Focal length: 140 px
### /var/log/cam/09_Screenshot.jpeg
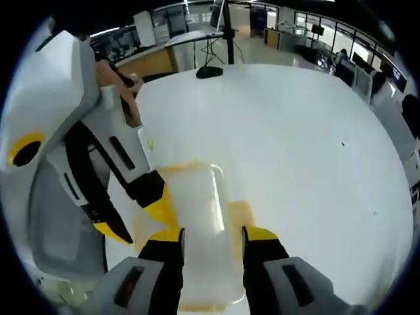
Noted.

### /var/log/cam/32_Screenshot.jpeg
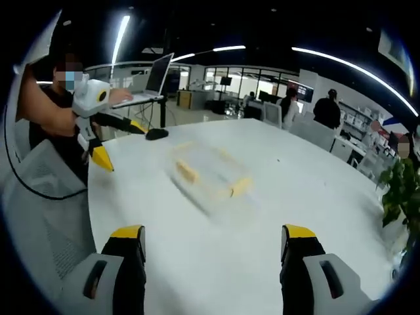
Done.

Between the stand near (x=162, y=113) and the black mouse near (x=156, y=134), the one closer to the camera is the black mouse.
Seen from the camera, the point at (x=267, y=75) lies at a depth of 4.438 m.
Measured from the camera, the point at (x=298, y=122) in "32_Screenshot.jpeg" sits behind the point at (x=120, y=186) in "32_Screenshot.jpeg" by 0.915 m.
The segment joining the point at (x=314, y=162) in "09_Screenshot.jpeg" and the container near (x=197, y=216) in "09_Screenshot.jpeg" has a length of 0.251 m.
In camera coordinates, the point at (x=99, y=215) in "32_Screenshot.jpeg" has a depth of 0.191 m.
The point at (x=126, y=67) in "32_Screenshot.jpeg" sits 3.564 m from the camera.
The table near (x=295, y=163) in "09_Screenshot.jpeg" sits 0.234 m from the camera.
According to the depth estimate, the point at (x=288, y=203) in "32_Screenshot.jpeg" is 0.298 m from the camera.
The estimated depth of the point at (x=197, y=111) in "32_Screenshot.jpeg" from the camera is 4.590 m.
